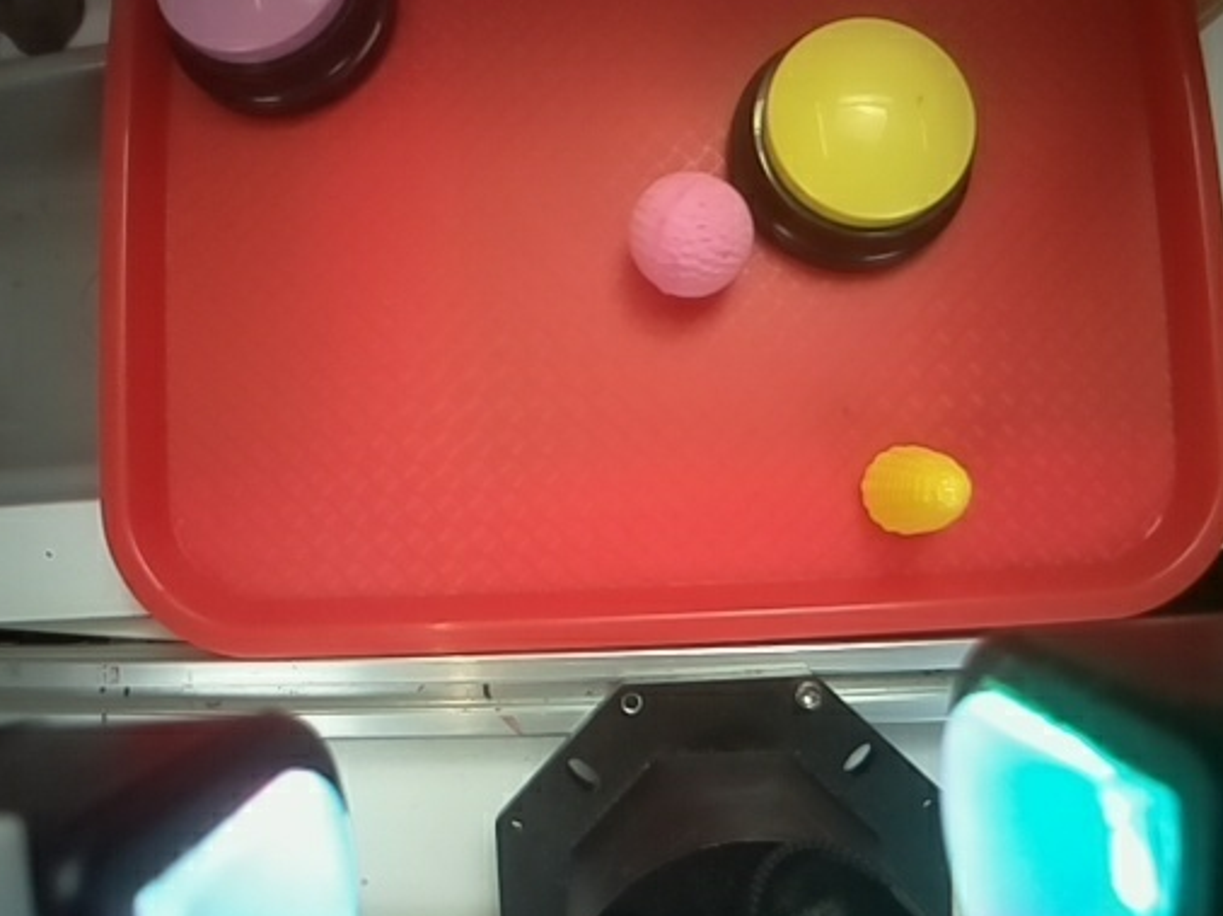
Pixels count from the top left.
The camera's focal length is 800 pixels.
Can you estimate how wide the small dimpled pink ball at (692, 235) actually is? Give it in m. ~0.04 metres
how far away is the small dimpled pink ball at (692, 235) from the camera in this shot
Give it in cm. ~26 centimetres
